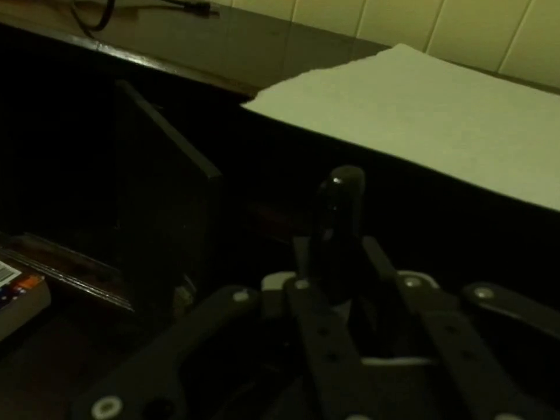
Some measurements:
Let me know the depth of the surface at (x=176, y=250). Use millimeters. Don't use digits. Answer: two hundred eighty millimetres
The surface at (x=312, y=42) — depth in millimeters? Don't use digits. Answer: four hundred sixty millimetres
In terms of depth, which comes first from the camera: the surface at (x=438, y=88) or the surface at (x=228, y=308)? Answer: the surface at (x=228, y=308)
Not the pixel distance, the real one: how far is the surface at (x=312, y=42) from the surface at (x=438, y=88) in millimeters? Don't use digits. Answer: one hundred fifty-five millimetres
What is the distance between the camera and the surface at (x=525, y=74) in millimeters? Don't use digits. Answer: four hundred ninety-six millimetres
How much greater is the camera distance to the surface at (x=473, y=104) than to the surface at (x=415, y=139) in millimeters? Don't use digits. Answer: eighty-six millimetres
